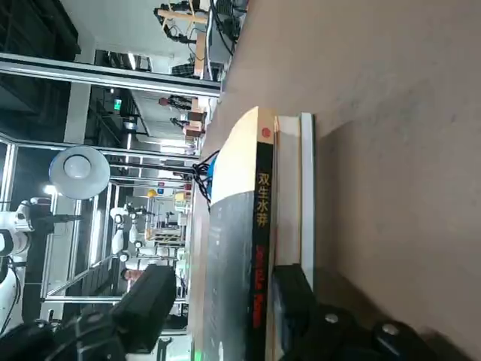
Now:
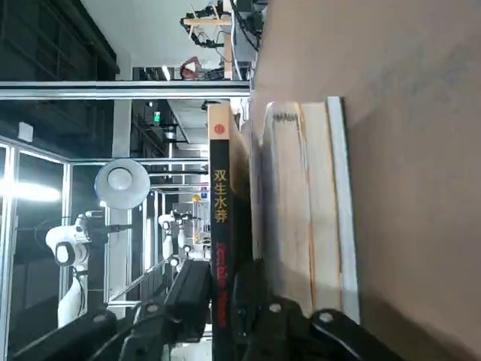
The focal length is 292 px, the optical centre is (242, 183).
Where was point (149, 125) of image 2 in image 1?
[108, 112]
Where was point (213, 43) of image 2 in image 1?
[185, 39]
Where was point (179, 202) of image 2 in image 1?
[133, 196]
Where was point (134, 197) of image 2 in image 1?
[92, 187]
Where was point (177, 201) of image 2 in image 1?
[131, 195]
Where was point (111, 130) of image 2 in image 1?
[65, 113]
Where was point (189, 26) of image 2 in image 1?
[162, 18]
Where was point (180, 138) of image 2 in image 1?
[141, 129]
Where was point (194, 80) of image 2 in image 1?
[162, 74]
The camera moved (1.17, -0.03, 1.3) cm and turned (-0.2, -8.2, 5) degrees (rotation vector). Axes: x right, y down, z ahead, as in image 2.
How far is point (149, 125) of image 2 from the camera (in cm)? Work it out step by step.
In image 1: (108, 112)
Lens distortion: small
With the camera's turn undone = (108, 112) rotated by (0.2, 8.2, -5) degrees = (150, 124)
Parallax in x = 150 - 149 = 1 px, too small to triangulate
Estimated depth ~ 568.2 cm
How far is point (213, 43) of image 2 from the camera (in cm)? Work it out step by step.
In image 1: (185, 39)
Lens distortion: small
With the camera's turn undone = (185, 39) rotated by (0.2, 8.2, -5) degrees = (215, 44)
Parallax in x = 215 - 213 = 2 px, too small to triangulate
Estimated depth ~ 197.1 cm
